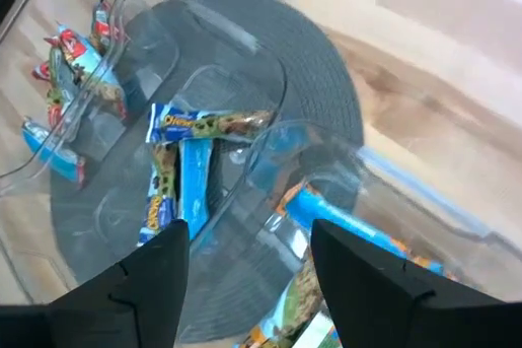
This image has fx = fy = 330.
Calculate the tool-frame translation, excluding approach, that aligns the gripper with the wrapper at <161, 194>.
2.9 inches to the left; 2.7 inches down
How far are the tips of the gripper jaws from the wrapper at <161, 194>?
about 8.6 inches
